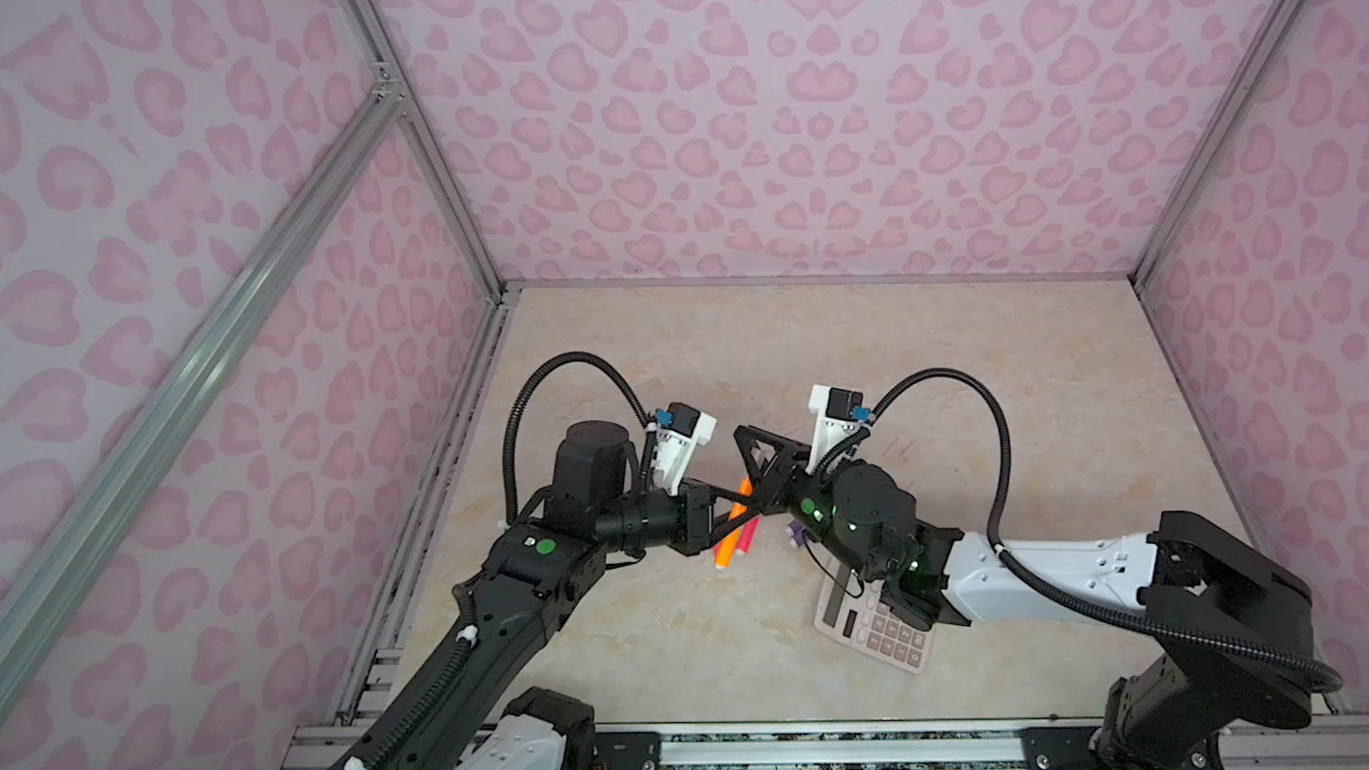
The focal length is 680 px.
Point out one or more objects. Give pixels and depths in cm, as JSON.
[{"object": "aluminium base rail", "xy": [620, 761], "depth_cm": 74.9}]
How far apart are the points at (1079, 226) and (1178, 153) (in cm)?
18.4
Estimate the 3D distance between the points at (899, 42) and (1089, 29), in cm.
25.5
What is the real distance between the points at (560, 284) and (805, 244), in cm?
45.8
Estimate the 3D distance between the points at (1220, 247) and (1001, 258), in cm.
33.7
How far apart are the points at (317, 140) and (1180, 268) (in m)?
1.301
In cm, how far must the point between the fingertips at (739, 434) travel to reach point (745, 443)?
1.2
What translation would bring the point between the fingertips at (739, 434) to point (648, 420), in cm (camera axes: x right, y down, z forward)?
-8.7, -2.5, -7.4
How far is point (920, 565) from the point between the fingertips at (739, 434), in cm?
24.1
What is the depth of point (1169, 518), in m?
0.492
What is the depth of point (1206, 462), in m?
1.004
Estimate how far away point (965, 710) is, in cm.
79.5
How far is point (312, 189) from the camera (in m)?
0.785
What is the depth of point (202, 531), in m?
0.660
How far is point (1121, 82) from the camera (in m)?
0.979
